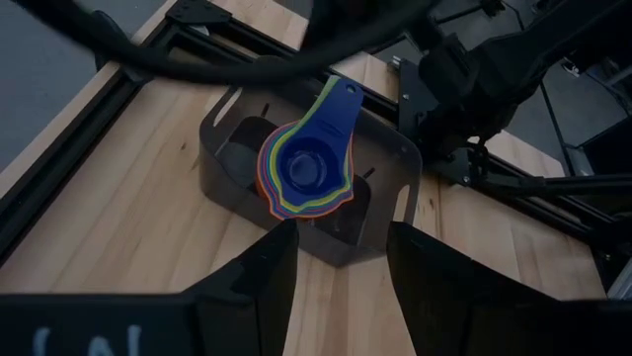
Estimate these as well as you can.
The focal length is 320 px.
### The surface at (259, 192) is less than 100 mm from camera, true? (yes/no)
No.

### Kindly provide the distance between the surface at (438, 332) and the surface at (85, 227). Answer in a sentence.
The estimated distance from the surface at (85, 227) to the surface at (438, 332) is 275 mm.

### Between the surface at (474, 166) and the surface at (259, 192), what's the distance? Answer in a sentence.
The Euclidean distance from the surface at (474, 166) to the surface at (259, 192) measures 338 mm.

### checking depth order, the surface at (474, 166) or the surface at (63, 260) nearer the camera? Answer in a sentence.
In the comparison between the surface at (474, 166) and the surface at (63, 260), the closer to the camera is the surface at (63, 260).

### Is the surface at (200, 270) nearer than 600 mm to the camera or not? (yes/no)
Yes.

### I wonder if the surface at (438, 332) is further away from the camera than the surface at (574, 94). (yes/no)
No.

